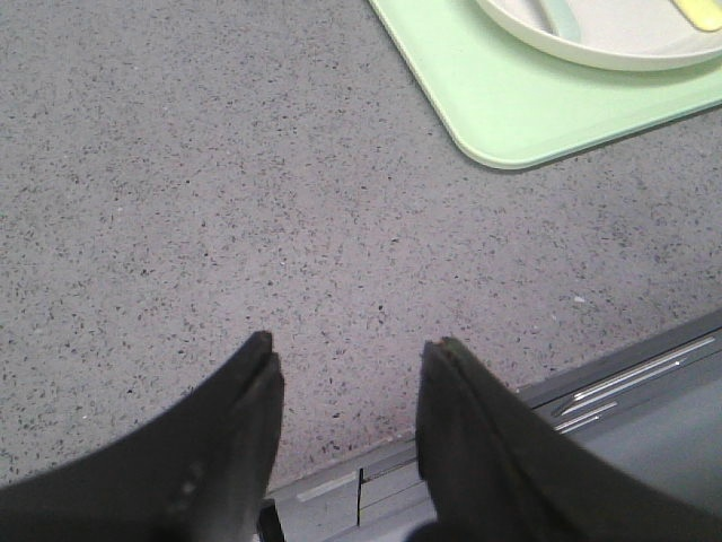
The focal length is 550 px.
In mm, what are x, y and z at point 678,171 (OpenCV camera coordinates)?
(188, -44, 332)

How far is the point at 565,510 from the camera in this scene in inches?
2.52

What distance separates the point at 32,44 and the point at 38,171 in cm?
11.8

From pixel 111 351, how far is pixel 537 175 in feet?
0.830

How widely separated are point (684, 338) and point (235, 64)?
319mm

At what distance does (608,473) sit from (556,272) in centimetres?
23.7

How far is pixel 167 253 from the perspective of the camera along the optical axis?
30.4 centimetres

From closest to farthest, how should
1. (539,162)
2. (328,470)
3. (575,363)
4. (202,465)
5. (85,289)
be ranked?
(202,465)
(328,470)
(575,363)
(85,289)
(539,162)

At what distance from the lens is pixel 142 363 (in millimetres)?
272

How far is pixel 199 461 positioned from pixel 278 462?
18.9 cm

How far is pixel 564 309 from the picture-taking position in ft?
0.939

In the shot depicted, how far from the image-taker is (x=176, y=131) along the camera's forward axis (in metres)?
0.348

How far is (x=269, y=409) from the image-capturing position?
103 millimetres

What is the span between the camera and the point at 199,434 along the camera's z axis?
7.7cm

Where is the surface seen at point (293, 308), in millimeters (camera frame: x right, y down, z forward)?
(-35, 33, 287)

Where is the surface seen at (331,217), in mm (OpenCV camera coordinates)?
(-18, -16, 316)

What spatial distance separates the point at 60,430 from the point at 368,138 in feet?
0.744

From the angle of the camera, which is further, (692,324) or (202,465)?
(692,324)

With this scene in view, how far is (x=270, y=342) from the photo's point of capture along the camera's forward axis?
0.110m

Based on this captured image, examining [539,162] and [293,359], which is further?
[539,162]

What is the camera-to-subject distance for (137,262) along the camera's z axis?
301mm

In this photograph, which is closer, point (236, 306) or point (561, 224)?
point (236, 306)

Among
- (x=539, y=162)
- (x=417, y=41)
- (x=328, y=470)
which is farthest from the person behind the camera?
(x=417, y=41)
